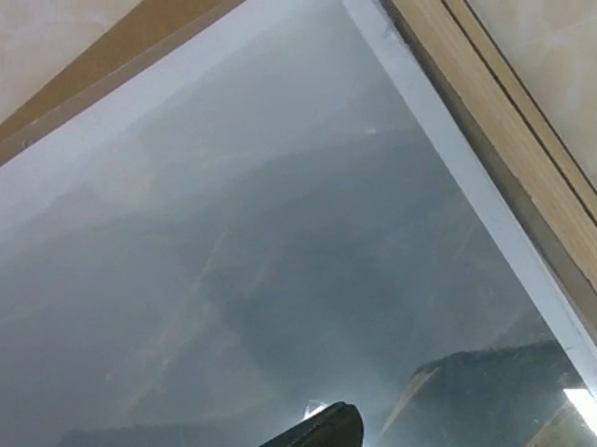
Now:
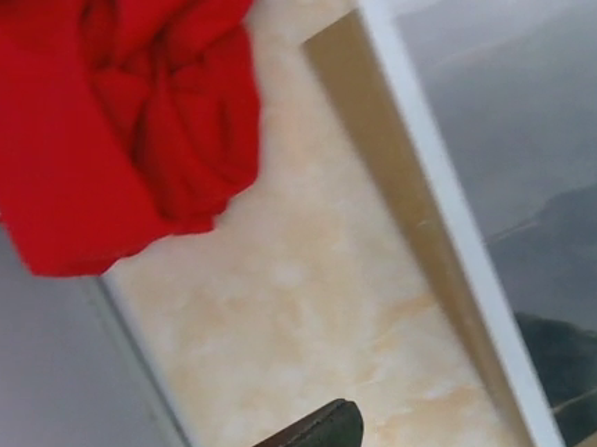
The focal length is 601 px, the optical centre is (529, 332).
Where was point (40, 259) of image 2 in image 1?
out of view
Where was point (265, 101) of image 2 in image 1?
out of view
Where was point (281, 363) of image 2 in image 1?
out of view
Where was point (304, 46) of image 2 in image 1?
out of view
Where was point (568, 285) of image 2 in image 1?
out of view
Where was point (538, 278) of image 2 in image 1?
out of view
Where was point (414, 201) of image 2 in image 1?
out of view
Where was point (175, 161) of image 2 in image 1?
out of view
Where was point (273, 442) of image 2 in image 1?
on the gripper
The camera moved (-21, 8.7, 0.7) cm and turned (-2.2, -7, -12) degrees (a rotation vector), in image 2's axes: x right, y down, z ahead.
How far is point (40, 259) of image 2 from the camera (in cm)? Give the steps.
Match in image 1: out of view, so can't triangulate
Estimated depth ≈ 24.9 cm
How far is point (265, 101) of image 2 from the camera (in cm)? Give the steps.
Match in image 1: out of view, so can't triangulate
Estimated depth ≈ 28.0 cm
